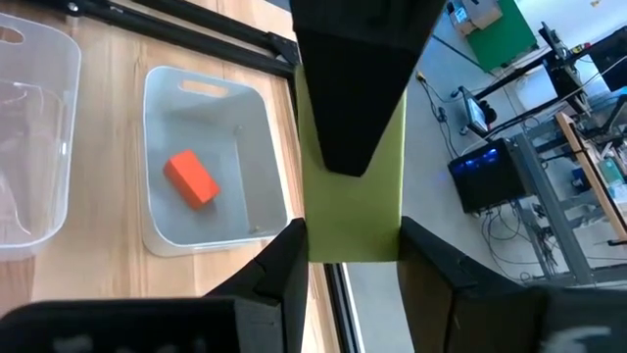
(1) Depth to point (43,180), please.
Solution: The image puts point (43,180) at a depth of 12.1 in.
(2) Tell me which of point (466,245) and point (197,222) is more distant from the lens.
Solution: Comparing how far point (466,245) and point (197,222) are from the camera, the farther is point (466,245).
(3) Assess if point (529,222) is at a larger distance from the camera than point (337,268).
Solution: Yes.
(4) Which has the lower depth value, point (258,152) or point (368,91)?
Solution: The nearer to the camera, of point (258,152) and point (368,91), is point (368,91).
